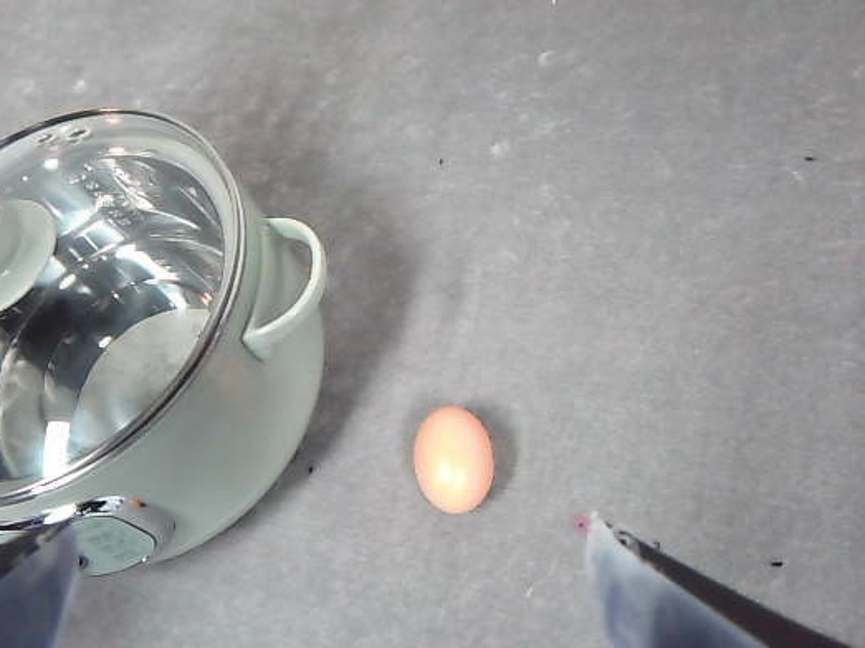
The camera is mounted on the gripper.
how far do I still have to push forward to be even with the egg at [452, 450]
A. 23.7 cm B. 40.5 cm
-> A.
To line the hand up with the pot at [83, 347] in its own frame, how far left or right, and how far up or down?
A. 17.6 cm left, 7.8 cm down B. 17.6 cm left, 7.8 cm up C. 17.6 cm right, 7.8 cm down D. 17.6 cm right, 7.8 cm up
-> A.
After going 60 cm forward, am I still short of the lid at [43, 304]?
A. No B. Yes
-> A.
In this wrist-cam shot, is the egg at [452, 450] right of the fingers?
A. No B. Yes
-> B.
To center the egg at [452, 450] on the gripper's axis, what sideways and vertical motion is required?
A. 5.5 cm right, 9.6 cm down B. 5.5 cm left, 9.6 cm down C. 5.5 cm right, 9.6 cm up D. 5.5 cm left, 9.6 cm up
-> A.
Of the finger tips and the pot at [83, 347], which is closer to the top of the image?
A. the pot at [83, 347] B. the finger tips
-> A.
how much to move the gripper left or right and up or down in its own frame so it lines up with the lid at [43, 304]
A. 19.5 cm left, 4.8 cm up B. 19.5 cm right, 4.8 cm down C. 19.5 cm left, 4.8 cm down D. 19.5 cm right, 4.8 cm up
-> C.
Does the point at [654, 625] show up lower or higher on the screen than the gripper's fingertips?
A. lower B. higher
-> A.
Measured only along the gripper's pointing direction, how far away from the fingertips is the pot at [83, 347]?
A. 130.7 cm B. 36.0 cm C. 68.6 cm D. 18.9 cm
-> B.
